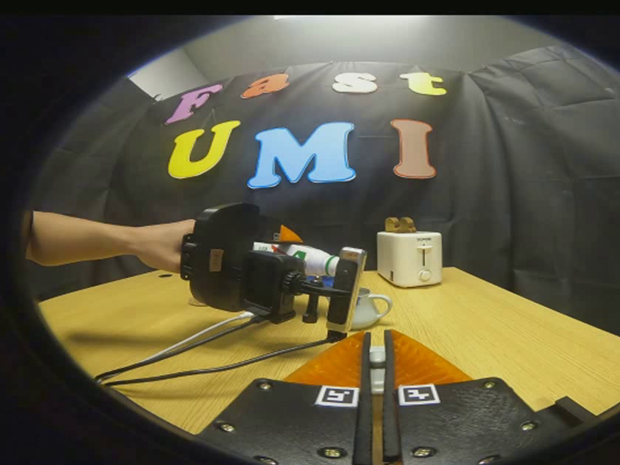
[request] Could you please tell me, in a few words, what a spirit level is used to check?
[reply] Whether a surface is level
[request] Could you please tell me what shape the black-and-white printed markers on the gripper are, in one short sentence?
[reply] The printed markers are square.
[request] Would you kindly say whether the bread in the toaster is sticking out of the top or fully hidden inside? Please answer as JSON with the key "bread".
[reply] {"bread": "sticking out"}
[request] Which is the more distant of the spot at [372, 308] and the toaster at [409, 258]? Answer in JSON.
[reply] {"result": "toaster"}
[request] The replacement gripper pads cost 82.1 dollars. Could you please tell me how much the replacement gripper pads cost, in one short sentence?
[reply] The replacement gripper pads cost 82.1 dollars.
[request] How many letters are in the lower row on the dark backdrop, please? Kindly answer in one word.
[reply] Three
